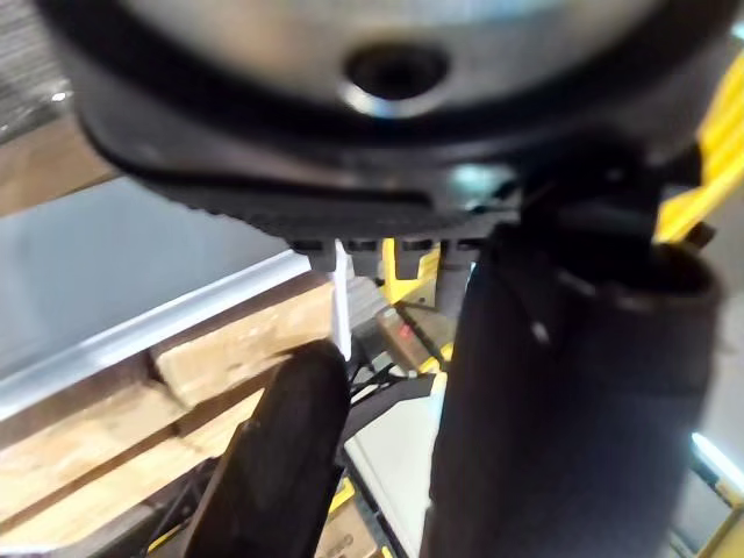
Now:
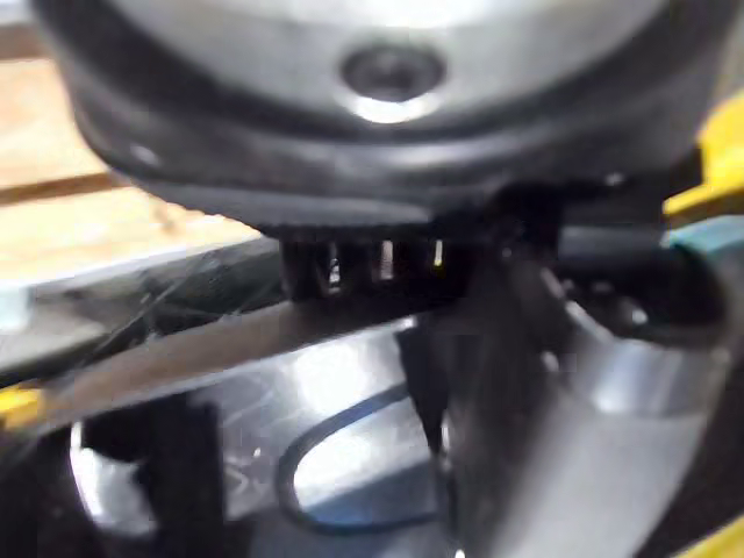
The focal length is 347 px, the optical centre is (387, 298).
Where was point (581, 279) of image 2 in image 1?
moved
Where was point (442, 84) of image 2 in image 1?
moved
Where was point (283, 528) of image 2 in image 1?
out of view
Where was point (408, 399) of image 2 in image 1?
out of view
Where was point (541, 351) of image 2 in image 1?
on the gripper
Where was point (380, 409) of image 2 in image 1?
out of view
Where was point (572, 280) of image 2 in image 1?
moved
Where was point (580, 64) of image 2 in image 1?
moved
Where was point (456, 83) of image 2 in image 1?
moved
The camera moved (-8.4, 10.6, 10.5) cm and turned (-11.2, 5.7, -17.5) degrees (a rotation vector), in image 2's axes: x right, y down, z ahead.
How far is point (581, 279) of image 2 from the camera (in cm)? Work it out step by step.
Match in image 1: it moved, so can't triangulate
Estimated depth ≈ 4.7 cm
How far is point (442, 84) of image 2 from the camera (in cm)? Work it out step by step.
Match in image 1: it moved, so can't triangulate
Estimated depth ≈ 4.4 cm
